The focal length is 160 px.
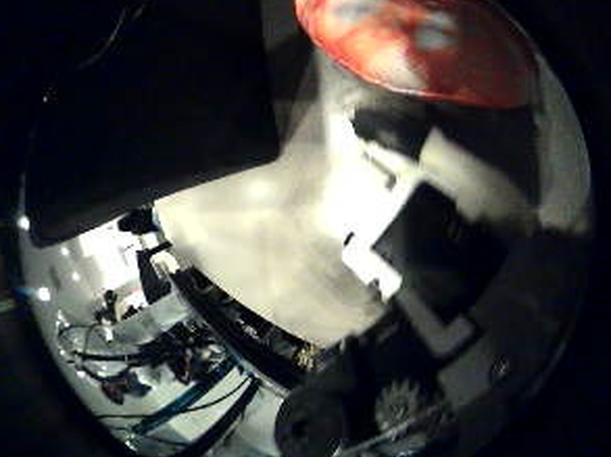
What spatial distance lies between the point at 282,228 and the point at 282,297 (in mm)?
83

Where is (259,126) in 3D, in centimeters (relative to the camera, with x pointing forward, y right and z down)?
(7.3, -2.5, -5.5)

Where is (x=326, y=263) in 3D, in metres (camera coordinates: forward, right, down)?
(0.108, 0.014, 0.025)

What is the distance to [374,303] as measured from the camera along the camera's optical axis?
0.099 meters

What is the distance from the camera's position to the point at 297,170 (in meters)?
0.092

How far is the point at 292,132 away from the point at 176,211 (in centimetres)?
32.8

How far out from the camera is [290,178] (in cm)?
9.6

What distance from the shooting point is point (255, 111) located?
0.069 meters

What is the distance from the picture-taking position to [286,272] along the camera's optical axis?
0.446ft

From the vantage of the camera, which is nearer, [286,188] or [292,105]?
[292,105]

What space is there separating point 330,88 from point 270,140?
0.144 feet

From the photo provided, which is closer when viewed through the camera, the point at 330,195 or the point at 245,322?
the point at 330,195

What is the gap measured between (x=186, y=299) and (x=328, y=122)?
50.7cm

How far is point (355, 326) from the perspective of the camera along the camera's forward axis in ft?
0.390

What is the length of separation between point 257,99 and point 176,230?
0.406 meters

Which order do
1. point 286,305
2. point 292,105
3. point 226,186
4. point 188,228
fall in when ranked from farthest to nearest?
point 188,228 → point 286,305 → point 226,186 → point 292,105

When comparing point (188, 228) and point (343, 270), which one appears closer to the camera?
point (343, 270)

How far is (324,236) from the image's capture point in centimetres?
10.0

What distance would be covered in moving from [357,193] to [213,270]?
273mm

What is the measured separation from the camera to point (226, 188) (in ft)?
0.457

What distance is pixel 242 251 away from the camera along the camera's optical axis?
0.163 meters

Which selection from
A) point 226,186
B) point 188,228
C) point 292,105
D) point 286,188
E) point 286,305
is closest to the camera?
point 292,105

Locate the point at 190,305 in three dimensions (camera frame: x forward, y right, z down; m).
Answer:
(0.333, -0.300, 0.208)
